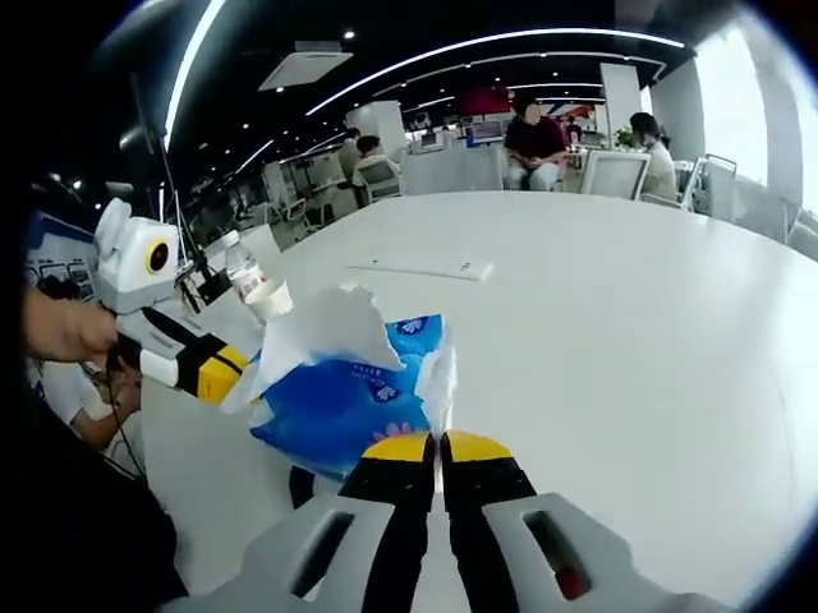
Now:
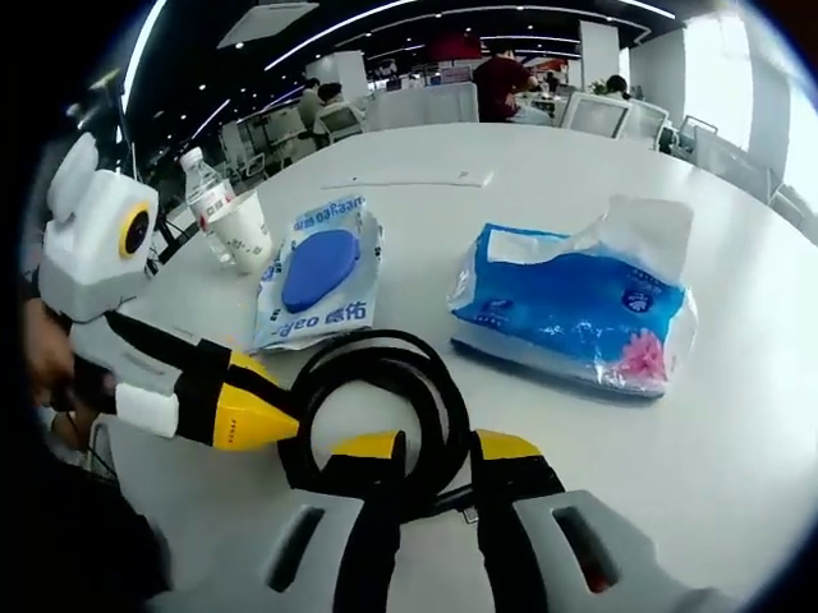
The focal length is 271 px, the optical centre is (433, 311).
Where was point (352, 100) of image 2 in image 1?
[389, 152]
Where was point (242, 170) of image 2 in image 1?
[283, 211]
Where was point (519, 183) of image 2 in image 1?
[514, 275]
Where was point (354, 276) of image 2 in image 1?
hidden
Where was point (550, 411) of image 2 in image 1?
hidden
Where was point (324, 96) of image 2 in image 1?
[362, 148]
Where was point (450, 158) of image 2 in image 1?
[461, 242]
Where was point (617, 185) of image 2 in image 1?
[614, 267]
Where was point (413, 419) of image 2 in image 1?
hidden
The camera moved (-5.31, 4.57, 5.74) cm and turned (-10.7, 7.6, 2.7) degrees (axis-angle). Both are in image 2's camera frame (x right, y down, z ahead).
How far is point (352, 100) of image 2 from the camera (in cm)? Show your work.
Same point in image 1: (389, 152)
Lens distortion: too large to triangulate
Depth by eye ≈ 211.0 cm
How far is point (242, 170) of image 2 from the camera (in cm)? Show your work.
Same point in image 1: (283, 211)
Lens distortion: too large to triangulate
Depth by eye ≈ 333.4 cm
